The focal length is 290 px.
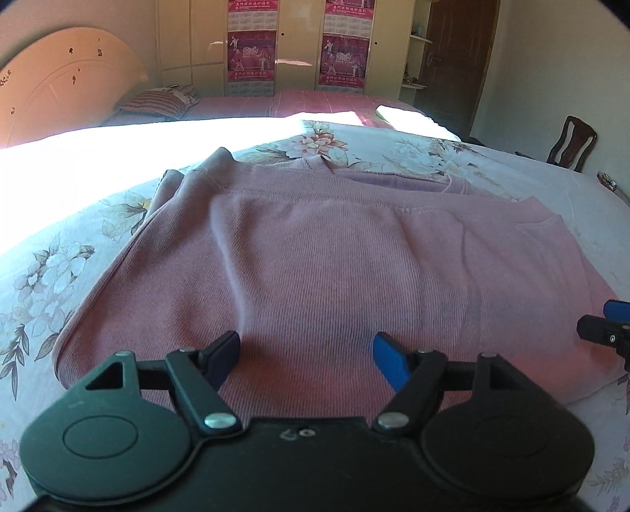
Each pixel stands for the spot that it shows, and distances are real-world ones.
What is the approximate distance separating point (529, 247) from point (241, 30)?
2465mm

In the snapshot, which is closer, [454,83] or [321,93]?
[321,93]

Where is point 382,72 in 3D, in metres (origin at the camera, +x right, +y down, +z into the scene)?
(0.636, -1.672, 2.061)

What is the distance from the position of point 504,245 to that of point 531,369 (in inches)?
5.27

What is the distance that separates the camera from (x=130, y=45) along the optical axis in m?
1.26

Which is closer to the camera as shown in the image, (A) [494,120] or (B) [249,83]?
(B) [249,83]

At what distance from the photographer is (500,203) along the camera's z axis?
0.31 meters

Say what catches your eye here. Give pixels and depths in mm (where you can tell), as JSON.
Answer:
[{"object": "floral white bedsheet", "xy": [47, 276]}, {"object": "pink ribbed knit sweater", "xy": [334, 268], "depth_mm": 210}]

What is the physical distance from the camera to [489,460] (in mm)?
41

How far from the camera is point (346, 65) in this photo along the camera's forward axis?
2.00m

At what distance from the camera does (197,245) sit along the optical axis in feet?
0.74

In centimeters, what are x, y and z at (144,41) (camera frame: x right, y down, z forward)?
(-120.9, -166.9, 142.1)

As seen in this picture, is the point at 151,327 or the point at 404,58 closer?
the point at 151,327

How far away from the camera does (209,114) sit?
4.736ft

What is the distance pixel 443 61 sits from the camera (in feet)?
7.44

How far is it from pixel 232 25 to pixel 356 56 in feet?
3.42

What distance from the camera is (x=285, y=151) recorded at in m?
0.37
